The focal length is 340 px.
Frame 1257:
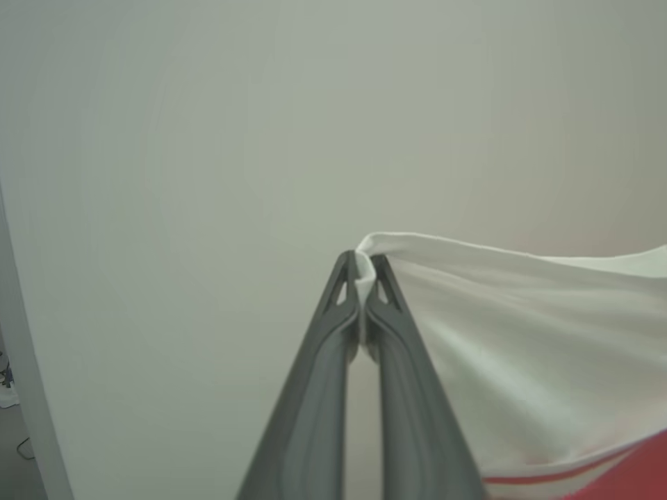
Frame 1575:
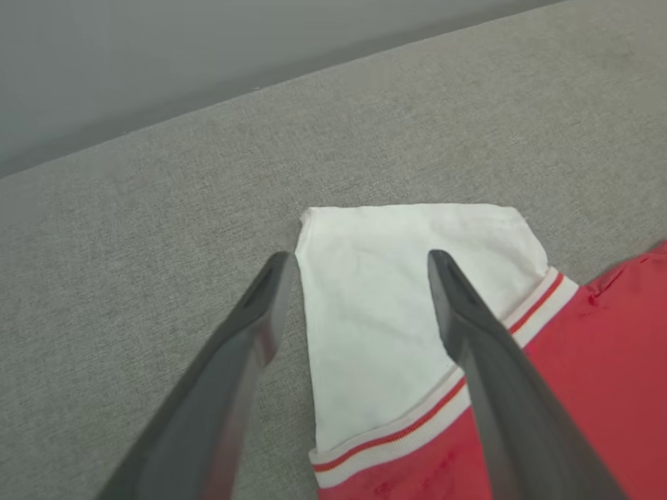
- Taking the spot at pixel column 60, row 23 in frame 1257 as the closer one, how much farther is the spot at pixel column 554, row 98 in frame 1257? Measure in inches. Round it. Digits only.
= 5
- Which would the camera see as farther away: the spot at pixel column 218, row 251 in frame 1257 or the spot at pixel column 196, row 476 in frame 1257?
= spot at pixel column 196, row 476 in frame 1257
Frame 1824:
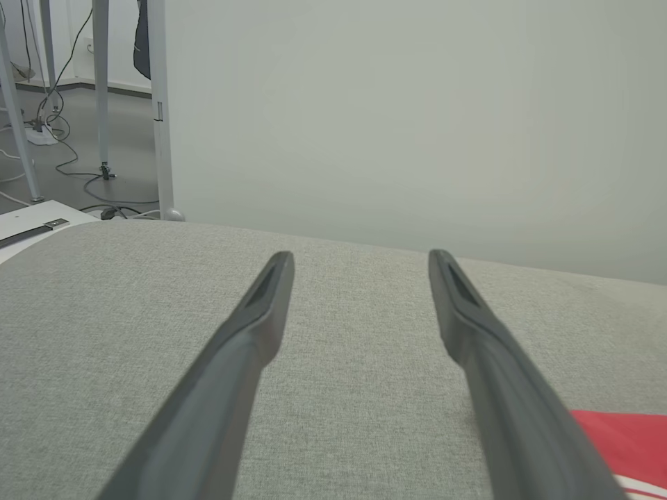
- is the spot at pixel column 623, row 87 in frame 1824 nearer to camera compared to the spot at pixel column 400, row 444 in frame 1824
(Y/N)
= N
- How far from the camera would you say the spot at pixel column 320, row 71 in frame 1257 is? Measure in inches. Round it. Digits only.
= 13
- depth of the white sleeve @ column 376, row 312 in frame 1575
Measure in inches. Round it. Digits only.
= 7
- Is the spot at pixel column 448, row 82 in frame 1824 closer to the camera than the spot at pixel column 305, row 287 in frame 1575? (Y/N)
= N
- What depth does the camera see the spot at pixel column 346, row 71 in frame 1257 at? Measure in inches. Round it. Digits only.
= 13
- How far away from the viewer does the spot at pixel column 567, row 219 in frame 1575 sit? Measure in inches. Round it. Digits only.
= 8
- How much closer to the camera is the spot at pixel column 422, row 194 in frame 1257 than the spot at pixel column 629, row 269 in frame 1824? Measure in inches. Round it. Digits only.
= 11
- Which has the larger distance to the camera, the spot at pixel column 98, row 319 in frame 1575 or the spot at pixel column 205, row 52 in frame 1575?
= spot at pixel column 205, row 52 in frame 1575
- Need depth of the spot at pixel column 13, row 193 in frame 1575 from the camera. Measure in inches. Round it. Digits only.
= 8
